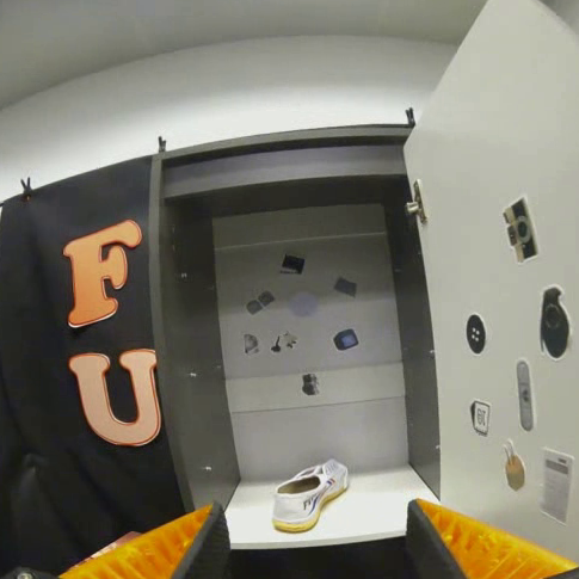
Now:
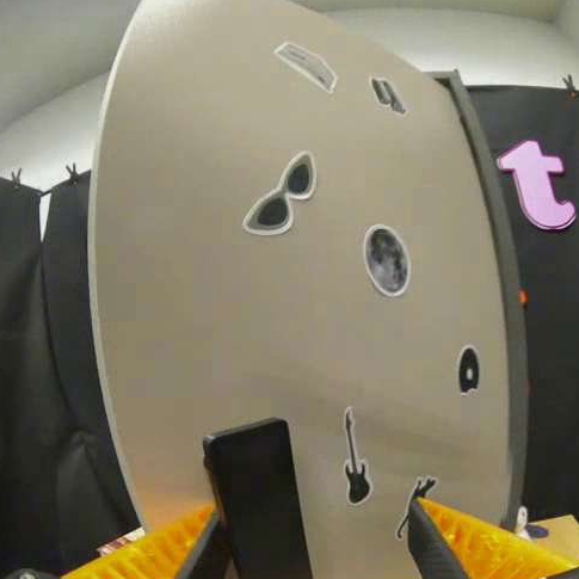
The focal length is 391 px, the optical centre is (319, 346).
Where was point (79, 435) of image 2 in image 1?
[30, 456]
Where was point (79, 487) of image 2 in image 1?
[33, 509]
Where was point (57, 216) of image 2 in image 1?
[8, 232]
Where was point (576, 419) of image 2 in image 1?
hidden
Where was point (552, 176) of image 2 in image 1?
hidden
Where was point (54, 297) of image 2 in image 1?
[2, 316]
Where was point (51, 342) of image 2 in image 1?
[0, 361]
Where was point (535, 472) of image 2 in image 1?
hidden
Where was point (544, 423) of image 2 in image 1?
hidden
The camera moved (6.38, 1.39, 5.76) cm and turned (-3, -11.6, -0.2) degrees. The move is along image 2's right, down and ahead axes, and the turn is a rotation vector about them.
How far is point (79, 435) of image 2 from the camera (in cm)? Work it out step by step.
In image 1: (30, 456)
Lens distortion: too large to triangulate
Depth ≈ 100.5 cm
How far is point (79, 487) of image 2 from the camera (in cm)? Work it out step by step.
In image 1: (33, 509)
Lens distortion: too large to triangulate
Depth ≈ 96.1 cm
